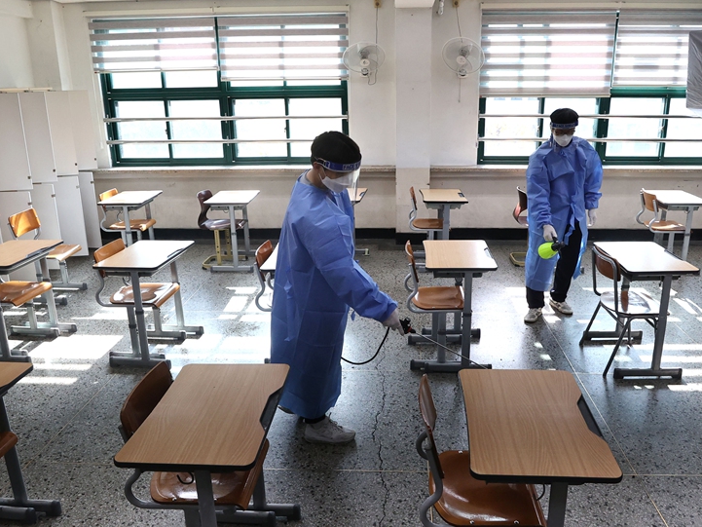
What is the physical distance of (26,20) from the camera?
22.7 ft

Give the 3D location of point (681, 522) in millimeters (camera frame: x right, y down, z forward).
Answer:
(1402, 1100, 2435)

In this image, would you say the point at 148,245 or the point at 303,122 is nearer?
the point at 148,245

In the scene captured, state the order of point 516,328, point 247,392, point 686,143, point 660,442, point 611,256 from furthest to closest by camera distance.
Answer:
point 686,143, point 516,328, point 611,256, point 660,442, point 247,392

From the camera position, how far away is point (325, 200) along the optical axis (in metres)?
2.75

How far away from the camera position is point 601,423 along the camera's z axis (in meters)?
3.21

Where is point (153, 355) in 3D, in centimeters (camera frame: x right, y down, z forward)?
(-134, 63, 416)

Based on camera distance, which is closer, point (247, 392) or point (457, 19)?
point (247, 392)

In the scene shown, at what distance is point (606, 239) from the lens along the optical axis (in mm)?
6952

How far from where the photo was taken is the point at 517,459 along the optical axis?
1.68 meters

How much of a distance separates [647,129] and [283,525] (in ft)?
20.9

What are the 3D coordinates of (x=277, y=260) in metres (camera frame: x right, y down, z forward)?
(-0.35, -0.01, 2.96)

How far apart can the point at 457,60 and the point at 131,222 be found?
12.6 ft

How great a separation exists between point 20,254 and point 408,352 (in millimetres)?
2681

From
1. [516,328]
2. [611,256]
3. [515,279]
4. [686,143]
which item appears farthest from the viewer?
[686,143]

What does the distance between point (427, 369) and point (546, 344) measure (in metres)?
0.98

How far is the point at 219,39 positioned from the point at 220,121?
3.01ft

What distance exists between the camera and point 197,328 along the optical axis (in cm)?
457

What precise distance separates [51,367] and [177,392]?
2424mm

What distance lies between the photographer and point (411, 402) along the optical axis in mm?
3486

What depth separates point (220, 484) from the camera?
2103 millimetres

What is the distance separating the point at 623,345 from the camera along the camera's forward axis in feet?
13.7

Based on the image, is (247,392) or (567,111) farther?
(567,111)
